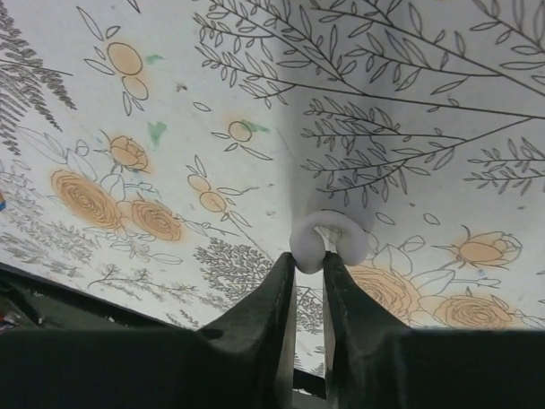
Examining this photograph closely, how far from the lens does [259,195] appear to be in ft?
0.49

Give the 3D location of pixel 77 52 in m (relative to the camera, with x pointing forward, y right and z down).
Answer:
(0.137, -0.065, -0.051)

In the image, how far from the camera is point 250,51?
110mm

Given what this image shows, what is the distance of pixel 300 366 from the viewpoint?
0.25 meters

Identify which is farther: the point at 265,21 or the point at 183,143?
the point at 183,143

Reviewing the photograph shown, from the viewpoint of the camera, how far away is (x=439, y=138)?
0.10 meters

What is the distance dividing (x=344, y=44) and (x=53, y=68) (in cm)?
10.9

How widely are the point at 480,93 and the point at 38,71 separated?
15.1 centimetres

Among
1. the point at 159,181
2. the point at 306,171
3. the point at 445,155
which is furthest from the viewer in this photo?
the point at 159,181

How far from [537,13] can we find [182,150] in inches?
4.58

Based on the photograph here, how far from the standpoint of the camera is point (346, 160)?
0.12 m

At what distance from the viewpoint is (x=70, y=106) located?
15.8cm

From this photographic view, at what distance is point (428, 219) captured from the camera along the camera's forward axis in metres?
0.12

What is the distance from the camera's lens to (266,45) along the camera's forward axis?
0.348 feet

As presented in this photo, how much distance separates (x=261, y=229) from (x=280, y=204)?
0.78 inches

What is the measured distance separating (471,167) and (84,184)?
0.17 metres

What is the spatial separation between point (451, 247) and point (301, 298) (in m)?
0.08

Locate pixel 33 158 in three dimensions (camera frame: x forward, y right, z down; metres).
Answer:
(0.196, -0.113, -0.022)

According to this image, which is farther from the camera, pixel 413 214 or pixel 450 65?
pixel 413 214

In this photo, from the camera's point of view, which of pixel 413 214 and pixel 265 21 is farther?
pixel 413 214

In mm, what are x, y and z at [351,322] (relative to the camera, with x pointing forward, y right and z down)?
(79, 16, 24)

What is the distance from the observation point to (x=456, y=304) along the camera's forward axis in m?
0.15

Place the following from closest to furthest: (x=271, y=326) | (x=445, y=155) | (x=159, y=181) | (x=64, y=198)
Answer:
(x=271, y=326) → (x=445, y=155) → (x=159, y=181) → (x=64, y=198)
